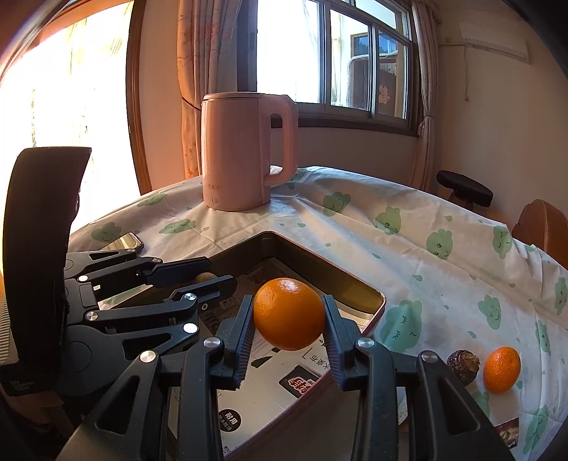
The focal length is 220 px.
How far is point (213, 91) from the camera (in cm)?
71.9
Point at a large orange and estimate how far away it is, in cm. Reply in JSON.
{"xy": [288, 314], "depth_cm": 9.6}
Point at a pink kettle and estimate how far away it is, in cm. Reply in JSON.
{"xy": [235, 120], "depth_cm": 30.4}
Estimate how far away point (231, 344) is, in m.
0.08
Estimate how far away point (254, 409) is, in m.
0.12
